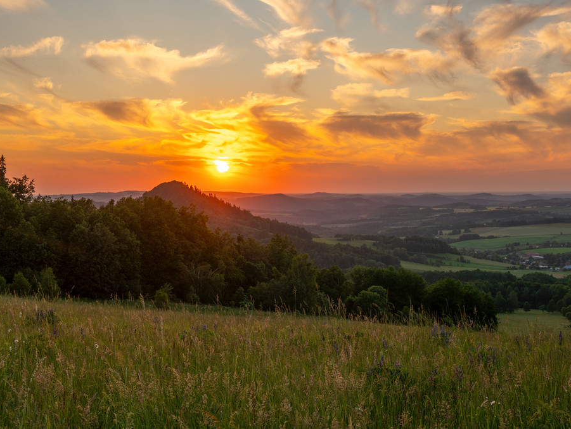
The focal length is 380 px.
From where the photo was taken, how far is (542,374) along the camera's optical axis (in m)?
3.96

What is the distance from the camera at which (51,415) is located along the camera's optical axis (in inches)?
134

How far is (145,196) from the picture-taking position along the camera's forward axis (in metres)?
63.5

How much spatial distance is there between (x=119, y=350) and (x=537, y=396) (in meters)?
4.91

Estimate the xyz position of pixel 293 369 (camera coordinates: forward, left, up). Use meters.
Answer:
(4.52, -0.11, -1.86)

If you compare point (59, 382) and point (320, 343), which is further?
point (320, 343)

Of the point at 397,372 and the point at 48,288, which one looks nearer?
the point at 397,372

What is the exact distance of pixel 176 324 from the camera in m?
8.18

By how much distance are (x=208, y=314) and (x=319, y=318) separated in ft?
17.8

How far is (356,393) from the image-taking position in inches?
142

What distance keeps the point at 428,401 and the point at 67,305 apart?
11656mm

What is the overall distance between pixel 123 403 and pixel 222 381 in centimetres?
90

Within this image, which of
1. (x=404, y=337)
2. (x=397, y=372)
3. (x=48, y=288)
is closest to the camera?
(x=397, y=372)

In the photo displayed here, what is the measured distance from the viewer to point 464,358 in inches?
187

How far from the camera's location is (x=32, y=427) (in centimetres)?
301

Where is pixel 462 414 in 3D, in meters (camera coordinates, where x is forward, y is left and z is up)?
(3.12, -1.54, -1.73)

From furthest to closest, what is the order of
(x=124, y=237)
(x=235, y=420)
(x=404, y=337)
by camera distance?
1. (x=124, y=237)
2. (x=404, y=337)
3. (x=235, y=420)

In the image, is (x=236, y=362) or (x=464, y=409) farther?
(x=236, y=362)

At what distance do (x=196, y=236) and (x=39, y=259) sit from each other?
22051 millimetres

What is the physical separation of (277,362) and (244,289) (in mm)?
63568

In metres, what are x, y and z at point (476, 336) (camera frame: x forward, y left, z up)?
(6.93, -3.68, -2.35)

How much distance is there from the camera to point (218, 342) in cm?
558

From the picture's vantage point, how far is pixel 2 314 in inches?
315
